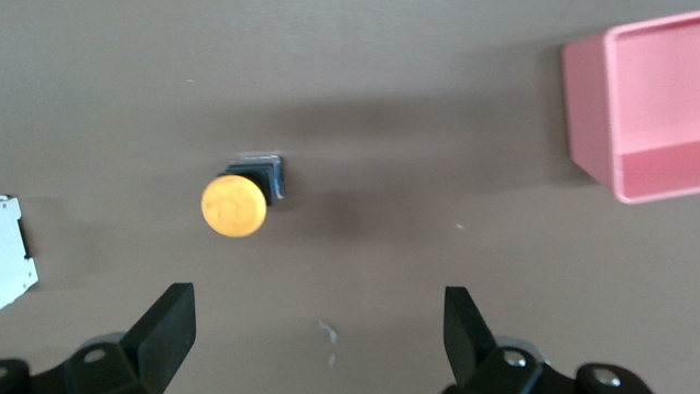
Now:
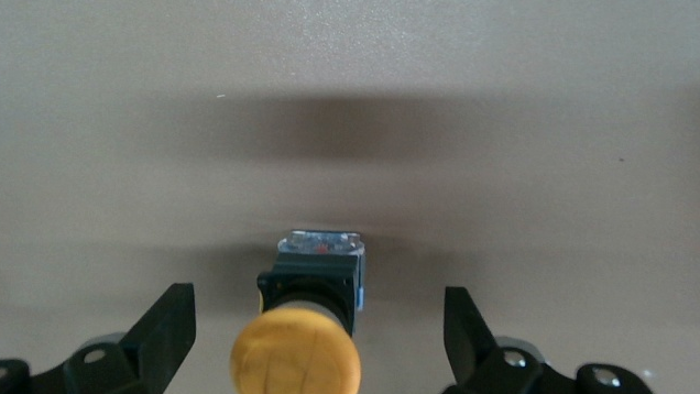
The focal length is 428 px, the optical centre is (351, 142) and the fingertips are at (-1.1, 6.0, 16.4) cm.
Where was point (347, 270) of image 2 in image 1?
[266, 169]
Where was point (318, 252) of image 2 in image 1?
[251, 163]
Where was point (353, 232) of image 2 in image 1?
[275, 155]
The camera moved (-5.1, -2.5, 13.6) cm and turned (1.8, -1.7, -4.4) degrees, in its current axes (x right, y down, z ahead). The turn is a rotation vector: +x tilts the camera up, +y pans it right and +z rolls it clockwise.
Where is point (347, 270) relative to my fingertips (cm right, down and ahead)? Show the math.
Same point in image 1: (266, 169)
Lens distortion: small
With the camera's turn undone = (266, 169) rotated by (-1.8, 1.7, 4.4) degrees = (277, 176)
Parallax in y = 176 − 270 = -94 px
Pixels from centre = 176 − 142 = 34 px
Depth = (focal length × move down − pixels from centre × move ahead) ÷ parallax = (428 × (-2.5) − 34 × 13.6) ÷ (-94) = (-1070 − 462.4) ÷ (-94) = -1532.4 ÷ (-94) = 16.3 cm
Right of the camera = (x − centre x) × depth ÷ focal length = (347 − 351) × 16.3 ÷ 428 = -0.2 cm
Down from the camera = (y − centre y) × depth ÷ focal length = (270 − 142) × 16.3 ÷ 428 = 4.9 cm
From the fingertips = (right, down, depth) − fingertips = (-0.2, 4.9, 16.3) − (-1.1, 6.0, 16.4) = (0.9, -1.1, -0.1) cm
Would closing now pinch that exact spot? maybe
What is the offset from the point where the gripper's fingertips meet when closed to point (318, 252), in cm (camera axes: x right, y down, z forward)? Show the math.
Same point in image 1: (251, 163)
Lens distortion: small
With the camera's turn undone = (251, 163) rotated by (-1.8, 1.7, 4.4) degrees = (262, 169)
Parallax in y = 169 − 252 = -83 px
Pixels from centre = 169 − 142 = 27 px
Depth = (focal length × move down − pixels from centre × move ahead) ÷ parallax = (428 × (-2.5) − 27 × 13.6) ÷ (-83) = (-1070 − 367.2) ÷ (-83) = -1437.2 ÷ (-83) = 17.3 cm
Right of the camera = (x − centre x) × depth ÷ focal length = (318 − 351) × 17.3 ÷ 428 = -1.3 cm
Down from the camera = (y − centre y) × depth ÷ focal length = (252 − 142) × 17.3 ÷ 428 = 4.4 cm
From the fingertips = (right, down, depth) − fingertips = (-1.3, 4.4, 17.3) − (-1.1, 6.0, 16.4) = (-0.2, -1.6, 0.9) cm
Would closing now pinch that exact spot? maybe
